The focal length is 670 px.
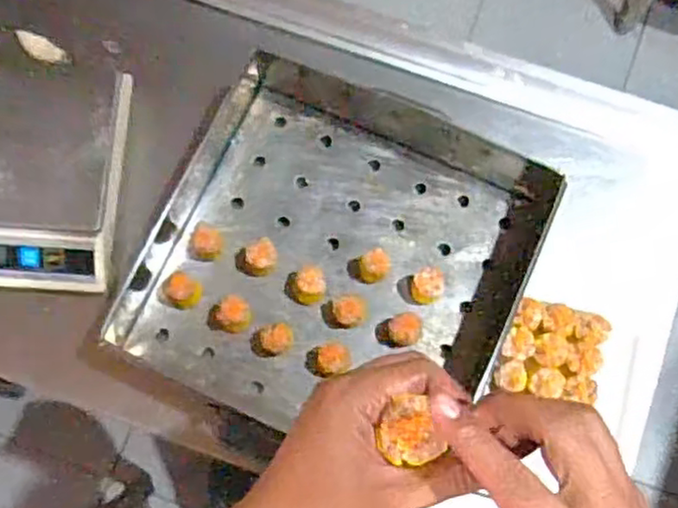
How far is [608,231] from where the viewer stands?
78.1 cm

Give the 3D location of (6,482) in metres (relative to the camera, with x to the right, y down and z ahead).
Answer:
(-0.712, 0.490, 1.359)

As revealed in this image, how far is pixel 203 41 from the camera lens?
0.803 m

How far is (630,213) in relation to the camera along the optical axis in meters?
0.778

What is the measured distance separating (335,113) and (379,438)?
0.505 meters

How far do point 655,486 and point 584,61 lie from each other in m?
1.038

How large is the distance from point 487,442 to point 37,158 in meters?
0.567

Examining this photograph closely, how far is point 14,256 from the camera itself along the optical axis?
69.6 centimetres

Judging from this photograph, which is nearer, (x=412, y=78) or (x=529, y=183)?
(x=529, y=183)

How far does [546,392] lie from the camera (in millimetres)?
670

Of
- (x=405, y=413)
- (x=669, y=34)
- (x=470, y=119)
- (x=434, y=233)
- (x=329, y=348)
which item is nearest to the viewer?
(x=405, y=413)

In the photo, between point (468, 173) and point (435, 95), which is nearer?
point (468, 173)

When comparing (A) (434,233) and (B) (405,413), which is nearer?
(B) (405,413)

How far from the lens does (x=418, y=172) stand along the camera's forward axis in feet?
2.485

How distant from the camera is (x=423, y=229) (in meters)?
0.736

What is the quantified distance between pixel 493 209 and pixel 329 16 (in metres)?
0.305

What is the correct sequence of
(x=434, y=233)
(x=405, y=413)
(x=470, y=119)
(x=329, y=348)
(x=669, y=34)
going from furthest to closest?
(x=669, y=34) > (x=470, y=119) > (x=434, y=233) > (x=329, y=348) > (x=405, y=413)

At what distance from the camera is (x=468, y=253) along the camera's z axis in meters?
0.733

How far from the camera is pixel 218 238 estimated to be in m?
0.725

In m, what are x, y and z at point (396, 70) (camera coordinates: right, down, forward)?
(0.067, -0.212, 0.831)

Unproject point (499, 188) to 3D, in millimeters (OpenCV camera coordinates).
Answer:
(172, -67, 748)

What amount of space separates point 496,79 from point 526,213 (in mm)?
170

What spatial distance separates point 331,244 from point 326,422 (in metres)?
0.415
